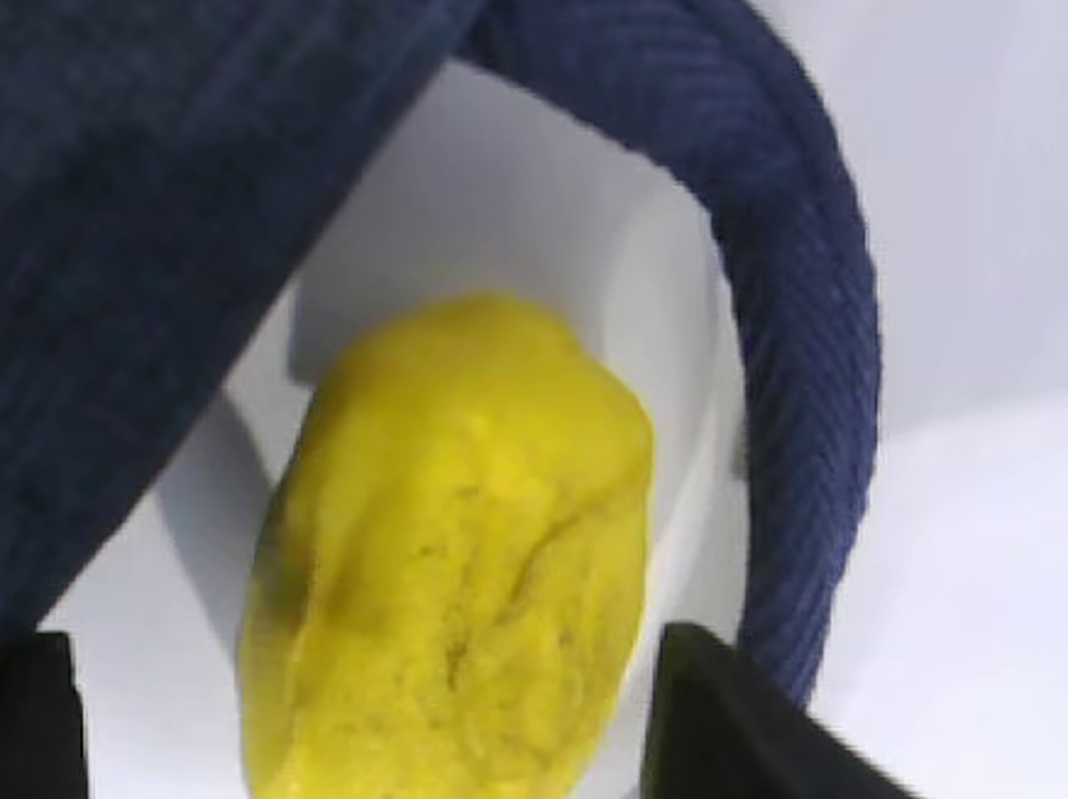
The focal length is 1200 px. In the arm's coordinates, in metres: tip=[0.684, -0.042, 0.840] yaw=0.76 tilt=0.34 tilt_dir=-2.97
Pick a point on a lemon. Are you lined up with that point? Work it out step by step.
Lemon: pixel (446, 594)
Where the gripper would land: (358, 705)
Offset right in the picture ≈ 0.008 m
Offset up in the picture ≈ 0.012 m
Picture right, in the arm's axes = (cos(yaw), sin(yaw)) = (cos(0.76), sin(0.76)) = (0.725, 0.689)
Picture up, in the arm's axes = (-sin(yaw), cos(yaw)) = (-0.689, 0.725)
Move = offset right × picture right + offset up × picture up = 0.008 × (0.725, 0.689) + 0.012 × (-0.689, 0.725) = (-0.002, 0.014) m
Target = tip + move = (0.684, -0.042) + (-0.002, 0.014) = (0.682, -0.028) m
Distance to move = √((-0.002)² + 0.014²) = 0.014 m
Lined up (within 0.02 m)? 0.014 < 0.02, so yes
